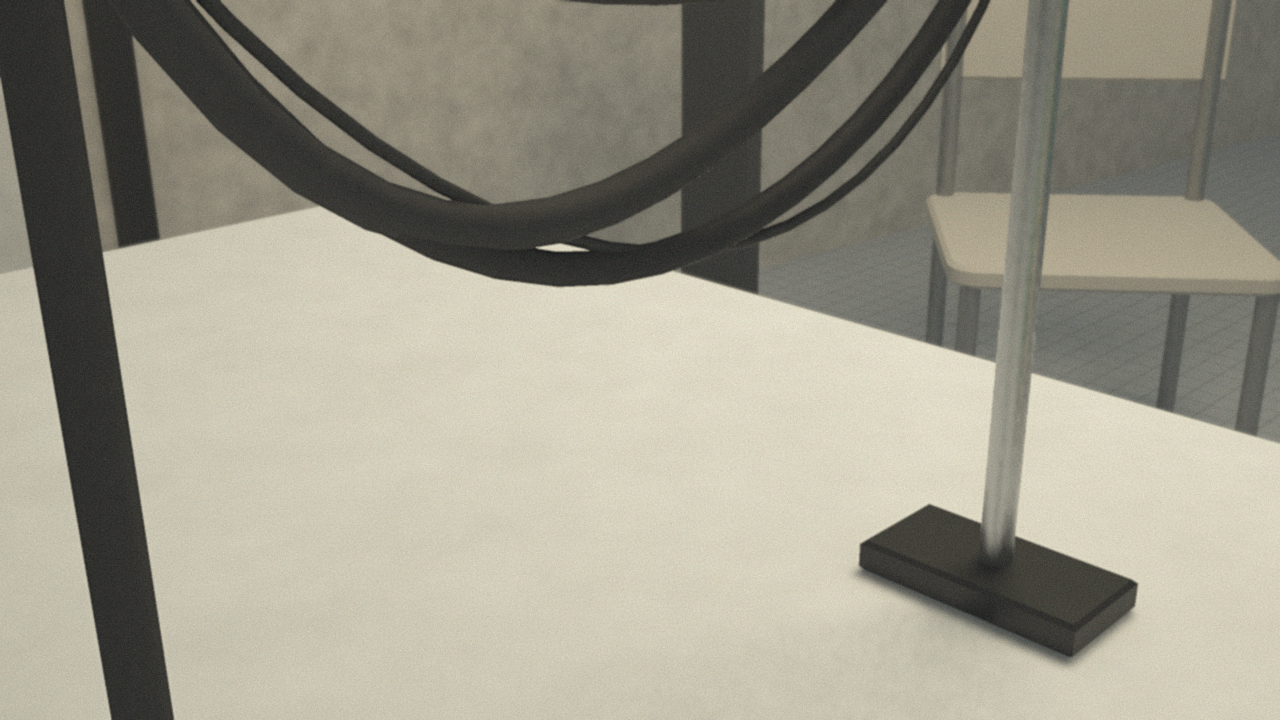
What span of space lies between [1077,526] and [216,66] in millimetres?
491

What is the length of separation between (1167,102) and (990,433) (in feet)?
13.54

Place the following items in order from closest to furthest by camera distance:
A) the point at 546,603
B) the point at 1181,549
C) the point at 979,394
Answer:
the point at 546,603, the point at 1181,549, the point at 979,394

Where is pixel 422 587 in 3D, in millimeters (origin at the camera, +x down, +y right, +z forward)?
(99, -95, 597)

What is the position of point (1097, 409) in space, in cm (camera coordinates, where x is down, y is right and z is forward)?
(2.8, 25.8, 77.5)

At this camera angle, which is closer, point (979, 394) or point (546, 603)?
point (546, 603)

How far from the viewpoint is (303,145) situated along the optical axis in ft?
0.95

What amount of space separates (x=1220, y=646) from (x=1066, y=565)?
0.07 m

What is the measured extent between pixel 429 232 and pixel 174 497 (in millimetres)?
415

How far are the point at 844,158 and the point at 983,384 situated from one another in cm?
41.3

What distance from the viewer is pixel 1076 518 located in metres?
0.65

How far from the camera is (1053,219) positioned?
2022 millimetres

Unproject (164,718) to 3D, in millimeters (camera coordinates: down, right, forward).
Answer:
(79, -104, 301)

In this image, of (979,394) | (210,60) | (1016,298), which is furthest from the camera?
(979,394)

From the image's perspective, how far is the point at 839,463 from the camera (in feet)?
2.33

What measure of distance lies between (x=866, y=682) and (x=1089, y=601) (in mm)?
101

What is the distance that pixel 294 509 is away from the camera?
2.189ft

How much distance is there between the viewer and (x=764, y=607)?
1.900 feet

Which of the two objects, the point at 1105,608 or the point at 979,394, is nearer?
the point at 1105,608

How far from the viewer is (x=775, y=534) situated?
2.098ft

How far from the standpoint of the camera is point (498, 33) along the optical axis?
2716mm

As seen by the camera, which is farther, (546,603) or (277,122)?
(546,603)

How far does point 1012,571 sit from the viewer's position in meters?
0.58
